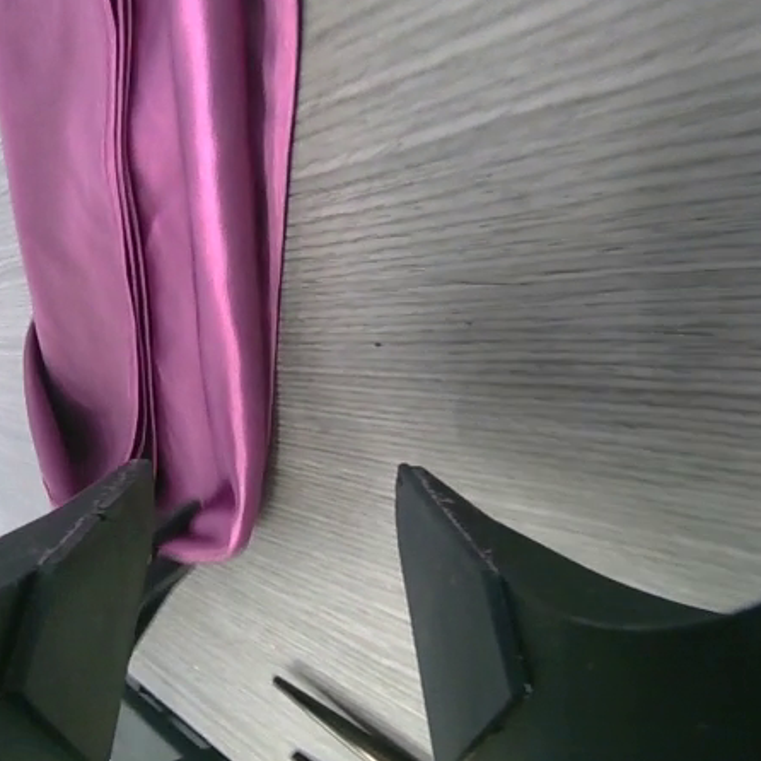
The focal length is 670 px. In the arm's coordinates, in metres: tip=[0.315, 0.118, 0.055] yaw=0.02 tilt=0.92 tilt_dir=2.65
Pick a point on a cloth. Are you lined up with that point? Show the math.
Cloth: at (142, 99)
Where the gripper would land, going straight down: (397, 417)
Offset right in the image ≈ -0.104 m
Offset up in the image ≈ 0.072 m
Image right, in the arm's axes = (cos(yaw), sin(yaw)) = (cos(0.02), sin(0.02)) = (1.000, 0.020)
Image up, in the arm's axes = (-sin(yaw), cos(yaw)) = (-0.020, 1.000)
Move = offset right × image right + offset up × image up = -0.104 × (1.000, 0.020) + 0.072 × (-0.020, 1.000) = (-0.105, 0.070) m
Goal = tip + move = (0.315, 0.118) + (-0.105, 0.070) = (0.210, 0.188) m
Distance to move = √((-0.105)² + 0.070²) = 0.126 m
Lined up (within 0.02 m)? 0.126 ≥ 0.02, so no
